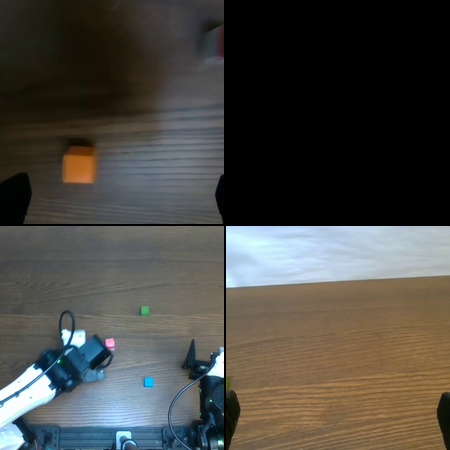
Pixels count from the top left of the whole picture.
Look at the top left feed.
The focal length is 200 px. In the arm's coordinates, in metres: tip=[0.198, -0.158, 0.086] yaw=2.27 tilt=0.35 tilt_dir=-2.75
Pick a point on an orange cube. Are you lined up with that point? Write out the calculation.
Orange cube: at (79, 168)
Where the gripper would land: (116, 136)
Error right in the image ≈ -0.031 m
Error up in the image ≈ -0.020 m
Image right, in the arm's axes = (cos(yaw), sin(yaw)) = (cos(2.27), sin(2.27)) = (-0.644, 0.765)
Image up, in the arm's axes = (-sin(yaw), cos(yaw)) = (-0.765, -0.644)
Move = error right · image right + error up · image up = -0.031 · (-0.644, 0.765) + (-0.020) · (-0.765, -0.644) = (0.035, -0.011) m
New position = tip + move = (0.198, -0.158) + (0.035, -0.011) = (0.233, -0.169) m
Length of the move = √(0.035² + (-0.011)²) = 0.037 m
Lined up (within 0.02 m)? 0.037 ≥ 0.02, so no
